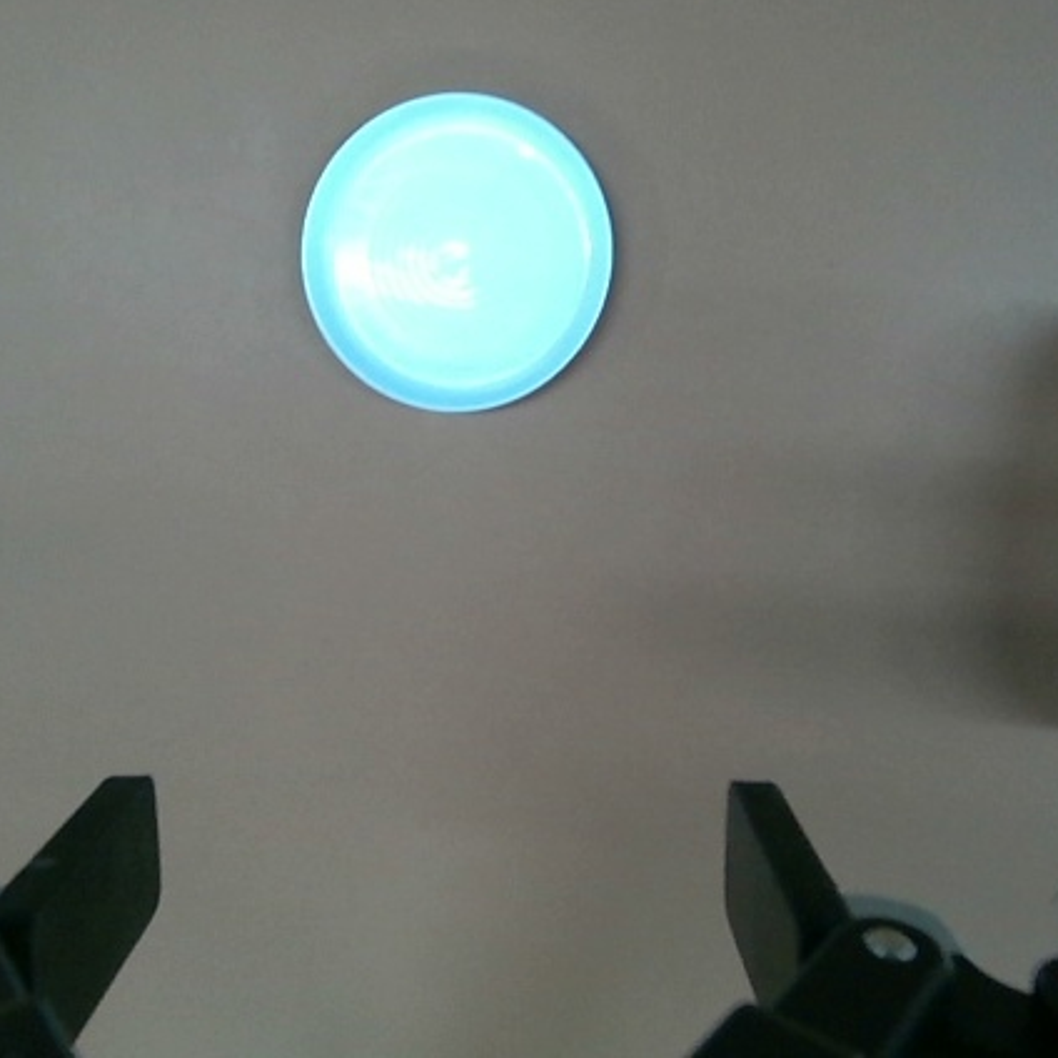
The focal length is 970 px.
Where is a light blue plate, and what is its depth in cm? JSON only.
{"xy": [457, 220], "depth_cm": 58.1}
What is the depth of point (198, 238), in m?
0.60
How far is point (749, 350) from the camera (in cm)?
58.2
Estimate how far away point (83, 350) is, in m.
0.62
